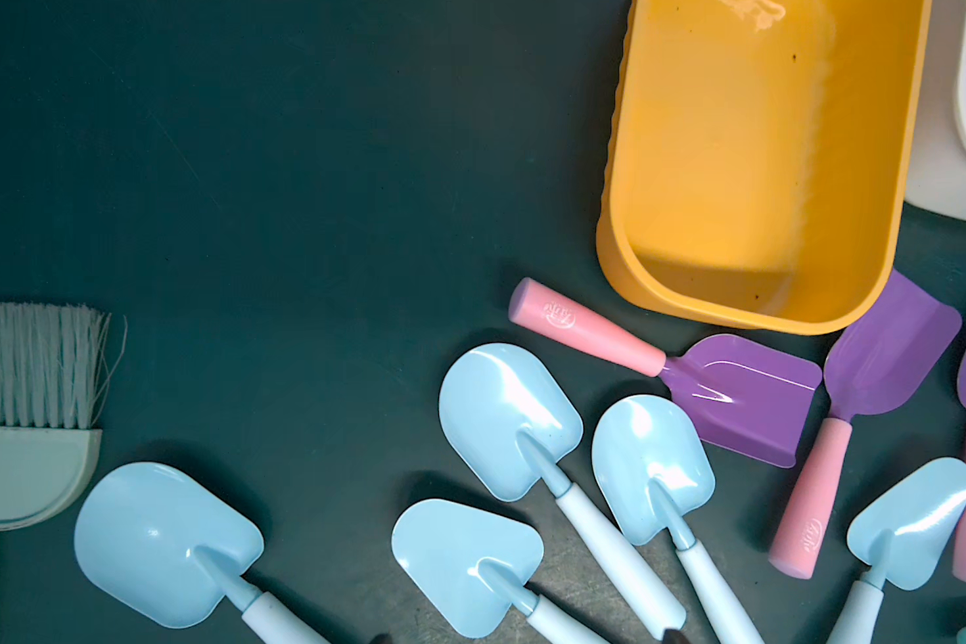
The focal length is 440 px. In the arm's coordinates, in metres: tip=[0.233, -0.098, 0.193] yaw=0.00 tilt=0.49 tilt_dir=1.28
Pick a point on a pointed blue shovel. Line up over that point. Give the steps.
Pointed blue shovel: pixel (464, 560)
Where the gripper would land: (486, 463)
Error right in the picture ≈ -0.013 m
Error up in the picture ≈ -0.053 m
Picture right, in the arm's axes = (cos(yaw), sin(yaw)) = (cos(0.00), sin(0.00)) = (1.000, 0.000)
Picture up, in the arm's axes = (-sin(yaw), cos(yaw)) = (0.000, 1.000)
Move = error right × picture right + error up × picture up = -0.013 × (1.000, 0.000) + (-0.053) × (0.000, 1.000) = (-0.013, -0.053) m
Target = tip + move = (0.233, -0.098) + (-0.013, -0.053) = (0.220, -0.151) m
Distance to move = √((-0.013)² + (-0.053)²) = 0.055 m
Lined up before the move (within 0.02 m)? 0.055 ≥ 0.02, so no
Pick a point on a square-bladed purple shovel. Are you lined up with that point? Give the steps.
Square-bladed purple shovel: pixel (741, 397)
Where the gripper would land: (486, 463)
Error right in the picture ≈ 0.164 m
Error up in the picture ≈ 0.036 m
Picture right, in the arm's axes = (cos(yaw), sin(yaw)) = (cos(0.00), sin(0.00)) = (1.000, 0.000)
Picture up, in the arm's axes = (-sin(yaw), cos(yaw)) = (0.000, 1.000)
Move = error right × picture right + error up × picture up = 0.164 × (1.000, 0.000) + 0.036 × (0.000, 1.000) = (0.164, 0.036) m
Target = tip + move = (0.233, -0.098) + (0.164, 0.036) = (0.397, -0.062) m
Distance to move = √(0.164² + 0.036²) = 0.168 m
Lined up (within 0.02 m)? 0.168 ≥ 0.02, so no
